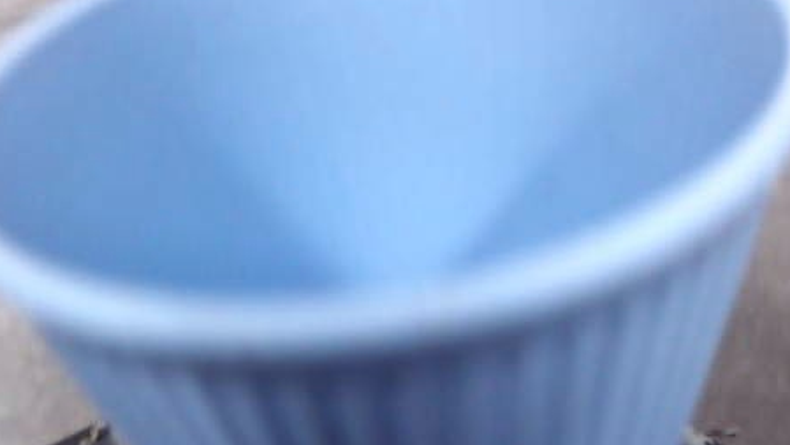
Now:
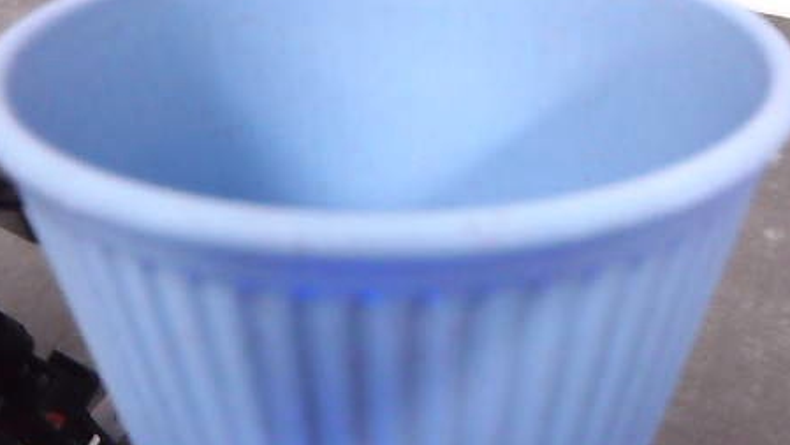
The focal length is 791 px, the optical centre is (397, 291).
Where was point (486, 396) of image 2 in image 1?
moved
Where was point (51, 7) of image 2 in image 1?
moved
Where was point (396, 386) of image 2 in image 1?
moved
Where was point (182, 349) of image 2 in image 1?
moved
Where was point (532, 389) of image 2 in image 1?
moved
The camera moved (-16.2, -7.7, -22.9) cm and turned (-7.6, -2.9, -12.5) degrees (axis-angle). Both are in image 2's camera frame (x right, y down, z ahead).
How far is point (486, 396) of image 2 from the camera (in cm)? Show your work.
Same point in image 1: it moved, so can't triangulate
Depth ≈ 6.3 cm
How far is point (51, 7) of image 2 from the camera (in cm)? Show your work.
Same point in image 1: it moved, so can't triangulate
Depth ≈ 8.7 cm
